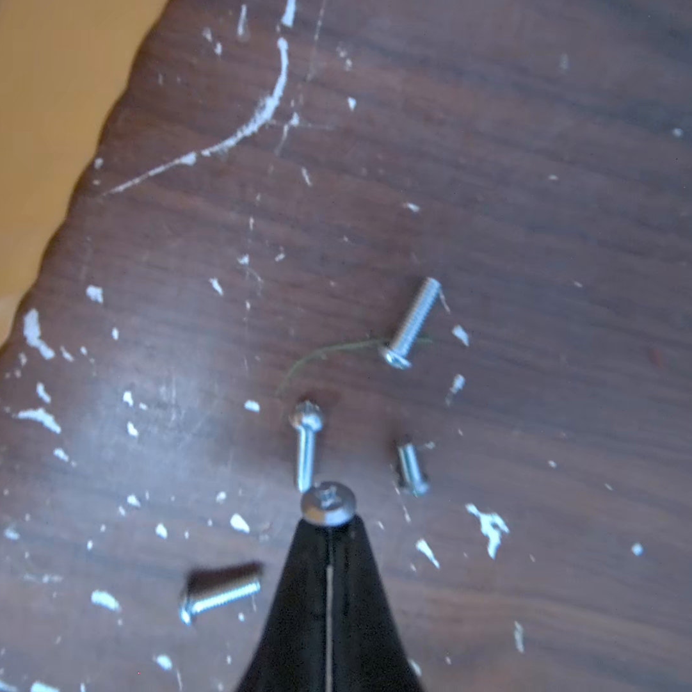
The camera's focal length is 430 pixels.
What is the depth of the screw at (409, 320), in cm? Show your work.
Real size ~ 2.3 cm
Endpoints: (391, 365), (427, 278)
Size in the image = sqrt((427 - 391)**2 + (365 - 278)**2) = 94 px
Depth = focal length * real size / size in the image = 430 * 2.3 / 94 = 10.5 cm
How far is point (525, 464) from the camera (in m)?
0.127
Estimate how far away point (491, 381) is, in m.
0.121
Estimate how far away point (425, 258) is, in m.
0.113
